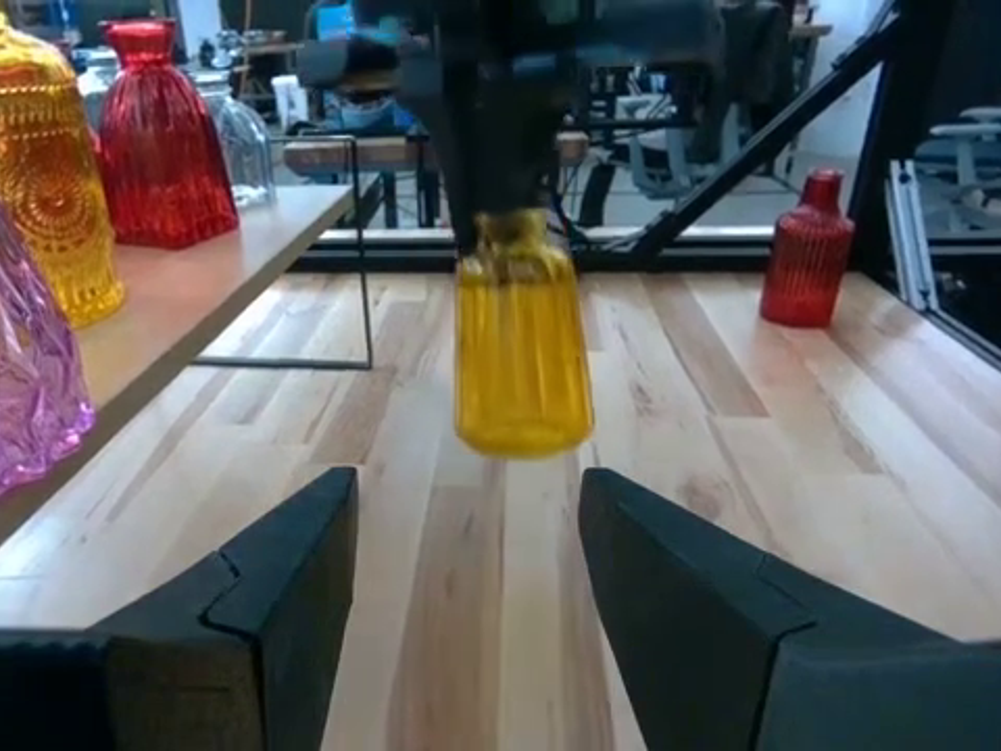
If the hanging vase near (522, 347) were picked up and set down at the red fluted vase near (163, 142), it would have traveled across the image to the left.
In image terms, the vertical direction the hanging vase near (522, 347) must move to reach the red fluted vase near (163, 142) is up.
